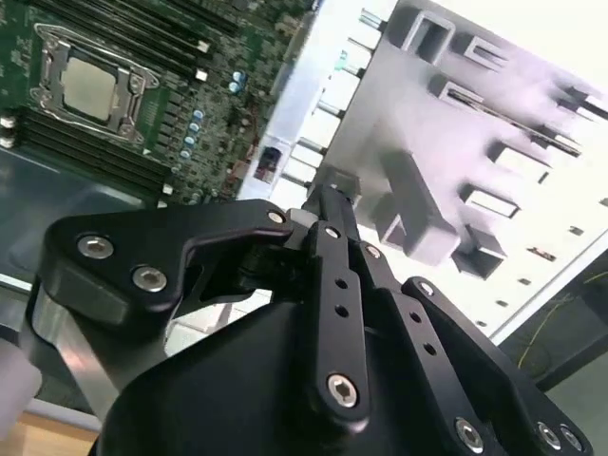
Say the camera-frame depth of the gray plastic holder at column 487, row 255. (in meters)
0.393
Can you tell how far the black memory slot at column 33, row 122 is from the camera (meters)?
0.341
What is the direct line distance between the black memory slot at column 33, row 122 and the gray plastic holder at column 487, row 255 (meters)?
0.461
